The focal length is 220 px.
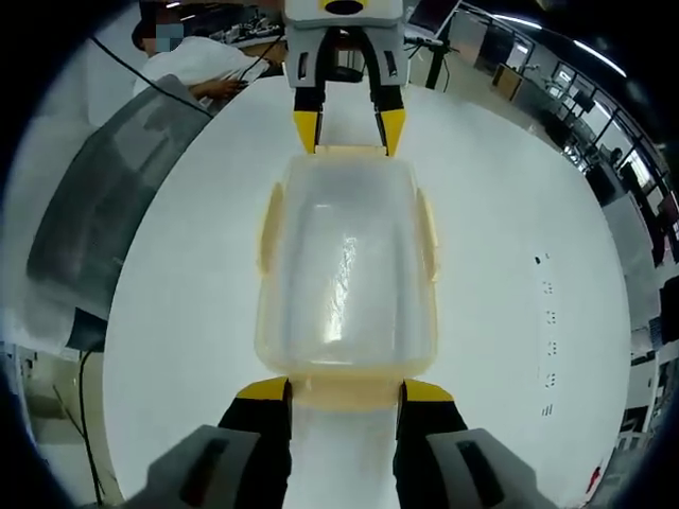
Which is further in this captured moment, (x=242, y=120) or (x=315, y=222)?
(x=242, y=120)

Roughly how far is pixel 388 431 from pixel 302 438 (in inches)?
2.95

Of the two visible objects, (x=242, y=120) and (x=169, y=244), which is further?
(x=242, y=120)

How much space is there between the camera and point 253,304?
19.4 cm

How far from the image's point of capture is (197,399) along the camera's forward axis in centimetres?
15.6

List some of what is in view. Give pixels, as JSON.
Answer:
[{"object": "person", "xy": [202, 58]}, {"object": "grey sheet", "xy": [101, 202]}]

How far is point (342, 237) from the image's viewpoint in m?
0.217

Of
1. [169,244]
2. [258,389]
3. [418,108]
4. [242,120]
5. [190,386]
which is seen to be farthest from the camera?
[418,108]

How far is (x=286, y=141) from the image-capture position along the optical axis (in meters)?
0.280

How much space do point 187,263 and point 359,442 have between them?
249 mm

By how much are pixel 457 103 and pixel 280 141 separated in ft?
1.522

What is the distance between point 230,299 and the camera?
19.5 cm

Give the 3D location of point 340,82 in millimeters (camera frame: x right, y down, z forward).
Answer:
(-2, -437, 378)

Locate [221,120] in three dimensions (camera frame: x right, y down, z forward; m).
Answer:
(-0.232, -0.294, 0.315)

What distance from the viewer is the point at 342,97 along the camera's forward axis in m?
0.345

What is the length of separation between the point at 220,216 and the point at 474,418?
1.158 ft

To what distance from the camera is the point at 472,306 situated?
7.93 inches

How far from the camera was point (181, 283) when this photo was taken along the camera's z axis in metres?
0.197
